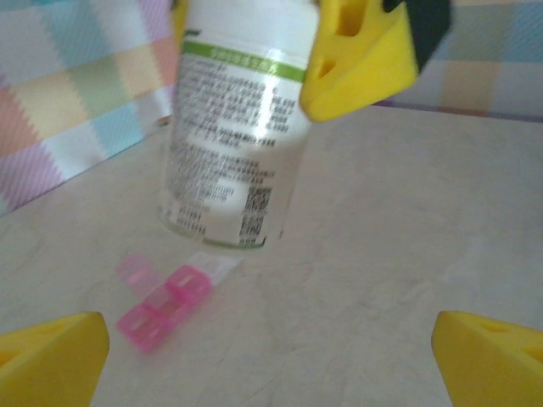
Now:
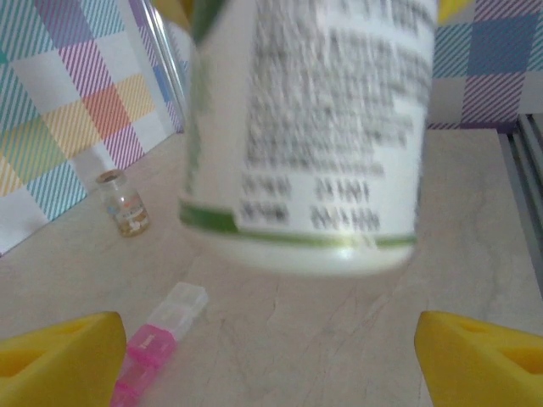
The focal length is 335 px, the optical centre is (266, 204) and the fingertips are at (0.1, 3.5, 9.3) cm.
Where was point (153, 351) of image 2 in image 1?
[190, 289]
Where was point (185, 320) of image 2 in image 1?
[222, 268]
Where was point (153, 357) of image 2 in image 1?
[189, 295]
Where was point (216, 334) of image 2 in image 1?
[251, 286]
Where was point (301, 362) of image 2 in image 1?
[331, 328]
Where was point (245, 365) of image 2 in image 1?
[275, 320]
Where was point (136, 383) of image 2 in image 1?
[171, 315]
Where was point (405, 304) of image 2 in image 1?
[450, 292]
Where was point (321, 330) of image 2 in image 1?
[355, 301]
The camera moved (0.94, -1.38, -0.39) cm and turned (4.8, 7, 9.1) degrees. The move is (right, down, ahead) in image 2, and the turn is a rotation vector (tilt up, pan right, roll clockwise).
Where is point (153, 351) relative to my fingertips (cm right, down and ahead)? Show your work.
In image 1: (190, 289)
Lens distortion: small, but the point shifts too little to triangulate reliably
Depth ≈ 30.1 cm
Right of the camera ≈ -10.3 cm
Down from the camera ≈ 13.4 cm
Offset = (right, down, depth) − fingertips = (-10.3, 13.4, 30.1) − (0.1, 3.5, 9.3) = (-10.4, 9.9, 20.8) cm
Between the fingers? no
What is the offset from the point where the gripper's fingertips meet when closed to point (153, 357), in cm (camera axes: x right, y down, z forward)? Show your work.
In image 1: (189, 295)
Lens distortion: small, but the point shifts too little to triangulate reliably
Depth ≈ 29.7 cm
Right of the camera ≈ -10.2 cm
Down from the camera ≈ 13.7 cm
Offset = (right, down, depth) − fingertips = (-10.2, 13.7, 29.7) − (0.1, 3.5, 9.3) = (-10.3, 10.2, 20.4) cm
Between the fingers? no
